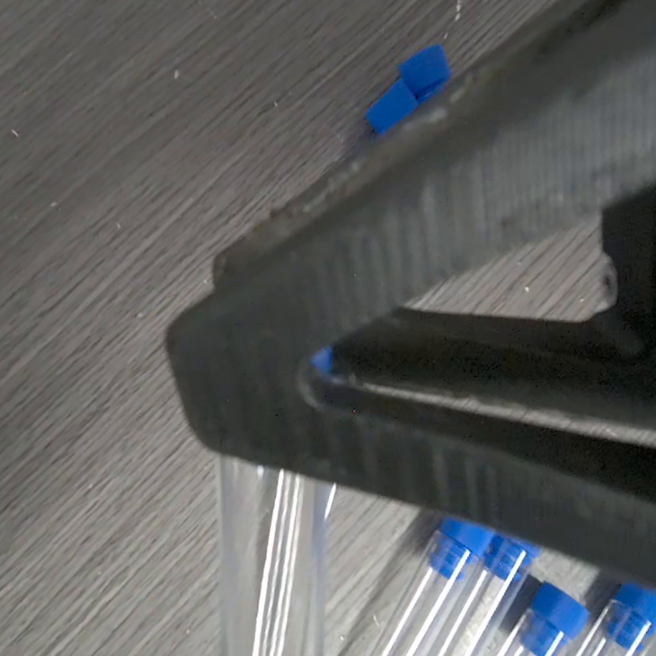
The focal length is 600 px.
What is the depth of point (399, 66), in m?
0.196
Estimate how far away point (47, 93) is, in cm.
19.0
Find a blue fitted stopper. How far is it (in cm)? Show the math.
Position in the image: (555, 624)
Endpoints: (534, 653), (569, 594)
Apparent size = √((569 − 534)² + (653 − 594)²) = 69 px
Physical size ≈ 2.1 cm
Distance = focal length × physical size ÷ apparent size = 600 × 2.1 ÷ 69 = 18.3 cm
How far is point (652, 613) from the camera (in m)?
0.196
